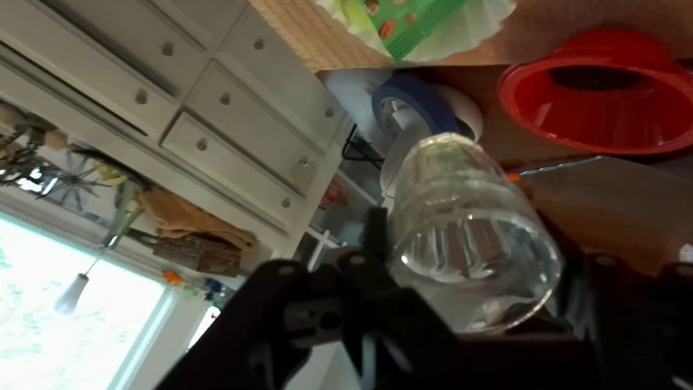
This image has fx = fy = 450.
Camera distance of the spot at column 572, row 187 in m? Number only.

0.55

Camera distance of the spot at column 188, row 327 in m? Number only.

2.16

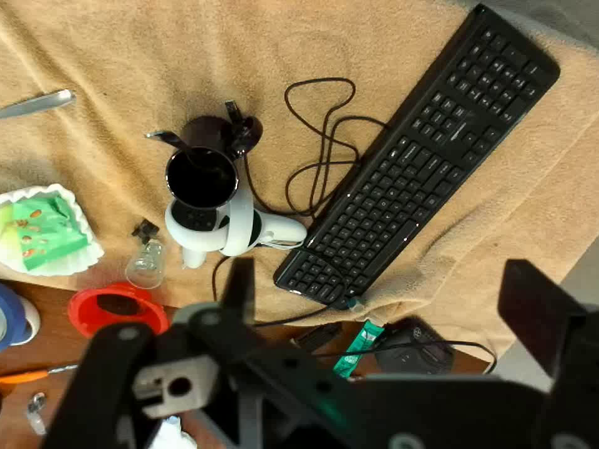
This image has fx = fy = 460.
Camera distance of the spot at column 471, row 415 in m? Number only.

0.09

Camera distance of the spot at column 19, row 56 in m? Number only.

0.52

